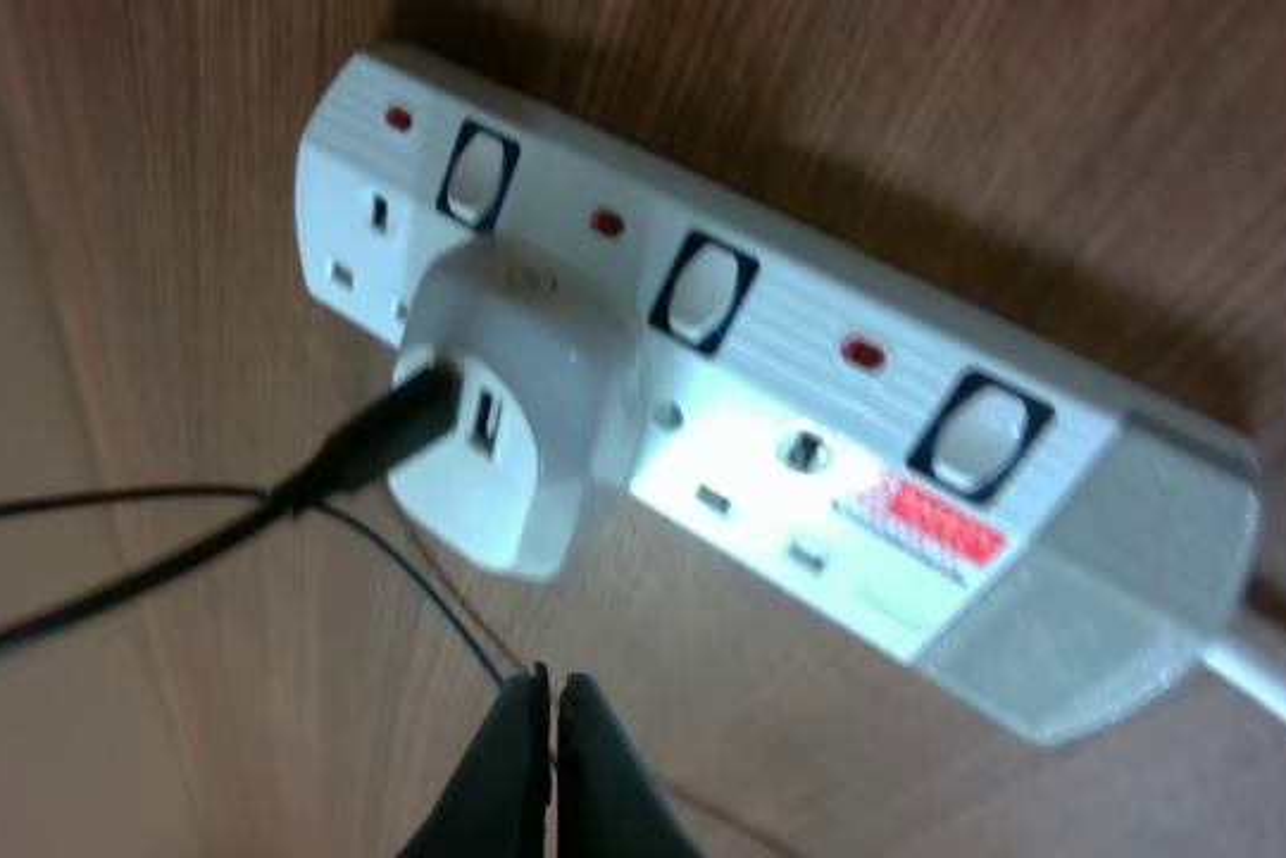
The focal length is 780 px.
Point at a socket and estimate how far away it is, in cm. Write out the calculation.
Position in the image: (753, 408)
Edges: (297, 167), (1220, 629)
Span in the image = sqrt((1220 - 297)^2 + (629 - 167)^2) = 1032 px
Physical span: about 20.5 cm
Distance = focal length * physical span / span in the image = 780 * 20.5 / 1032 = 15.5 cm
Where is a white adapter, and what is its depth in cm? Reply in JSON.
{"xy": [510, 418], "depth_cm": 13.9}
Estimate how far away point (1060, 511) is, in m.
0.128
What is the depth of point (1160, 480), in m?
0.122
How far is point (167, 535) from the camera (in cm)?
44.0
